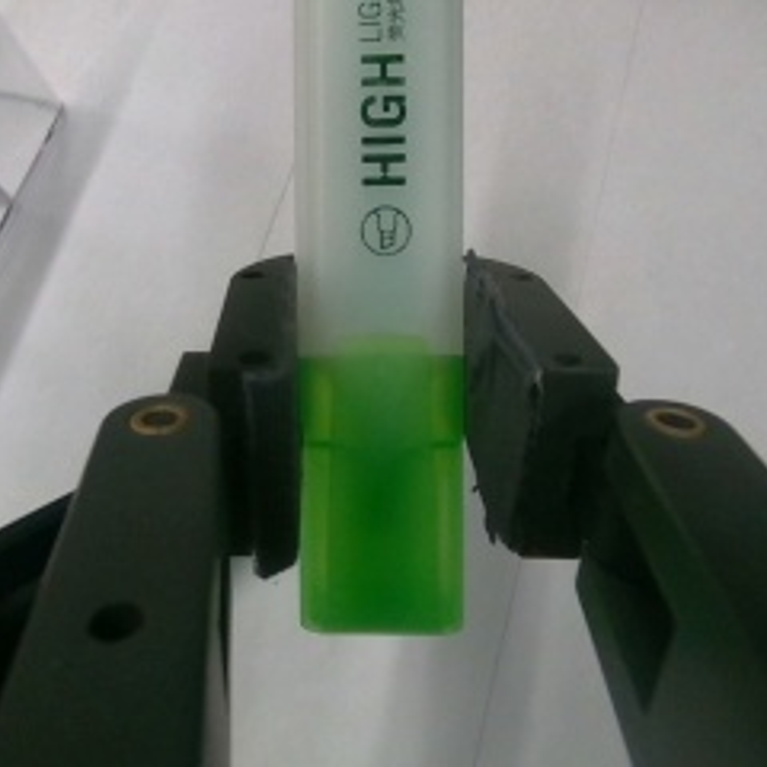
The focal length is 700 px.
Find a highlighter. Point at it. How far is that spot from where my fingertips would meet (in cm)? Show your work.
Where the fingertips would meet: pixel (362, 353), depth ≈ 10.8 cm
Highlighter: pixel (375, 46), depth ≈ 9.2 cm
Forward = object depth - fingertip depth = 9.2 - 10.8 = -1.6 cm
Right of the fingertips ≈ 0.1 cm
Down from the fingertips ≈ -4.0 cm
Total distance = sqrt(forward^2 + right^2 + down^2) = sqrt((-1.6)^2 + 0.1^2 + (-4.0)^2) = 4.3 cm
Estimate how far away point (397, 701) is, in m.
0.162
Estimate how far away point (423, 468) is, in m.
0.088
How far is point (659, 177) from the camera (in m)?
0.196
